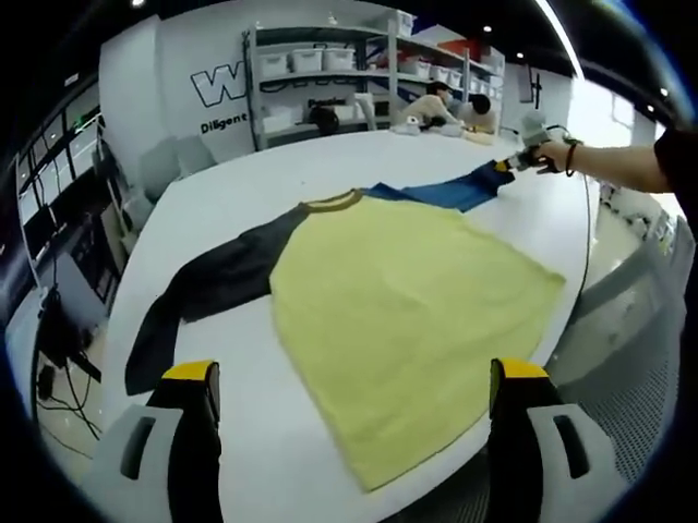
**Question:** Quick sanity check: the spot at [203, 279] more than 0.59 metres out from the camera?
**Answer:** no

**Question:** What is the direct line distance between the spot at [512, 123] and the spot at [203, 279]? Answer in a sentence.
**Answer:** Measured in 3D, the distance from the spot at [512, 123] to the spot at [203, 279] is 5.203 metres.

**Question:** Quick check: how far is the spot at [387, 366] from the spot at [205, 341]? Answer in a sentence.
**Answer:** The real-world distance between the spot at [387, 366] and the spot at [205, 341] is approximately 0.204 metres.

